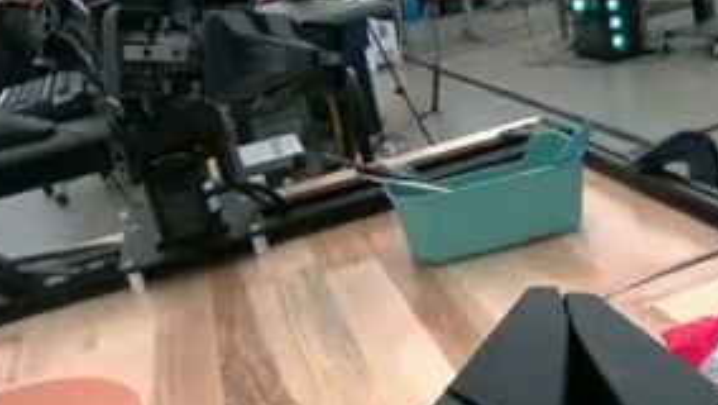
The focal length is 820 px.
**Question:** What's farther from the viewpoint: the surface at (352, 269) or the seated person near (1, 26)?
**Answer:** the seated person near (1, 26)

**Question:** What is the distance between the camera and the surface at (13, 31)?
**Answer:** 3.728 metres

**Question:** Compare the depth of the surface at (163, 112) and the surface at (671, 82). Which is farther?
**Answer:** the surface at (671, 82)

